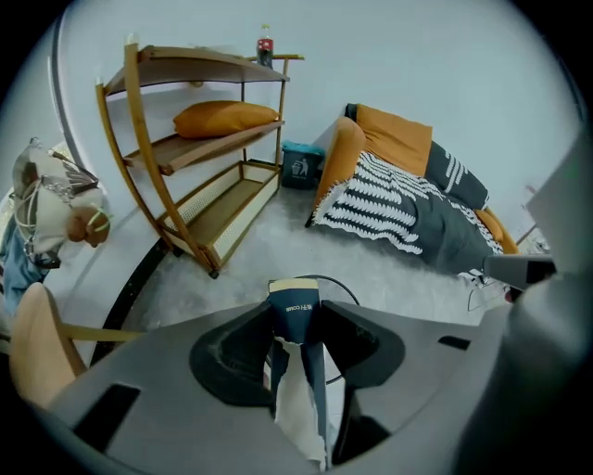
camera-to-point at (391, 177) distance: 20.1 inches.
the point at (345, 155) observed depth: 15.8 inches.
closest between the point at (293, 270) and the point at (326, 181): The point at (326, 181).
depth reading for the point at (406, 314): 20.9 inches.
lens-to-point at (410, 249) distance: 22.6 inches.
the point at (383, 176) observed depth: 20.4 inches.
